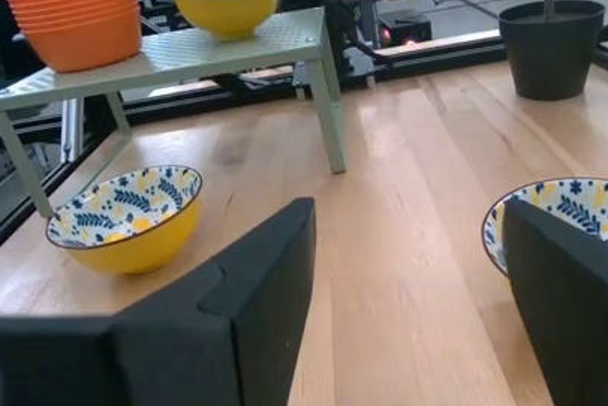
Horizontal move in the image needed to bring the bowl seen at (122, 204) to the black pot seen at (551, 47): right.
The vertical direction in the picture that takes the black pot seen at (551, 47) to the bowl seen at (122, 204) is down.
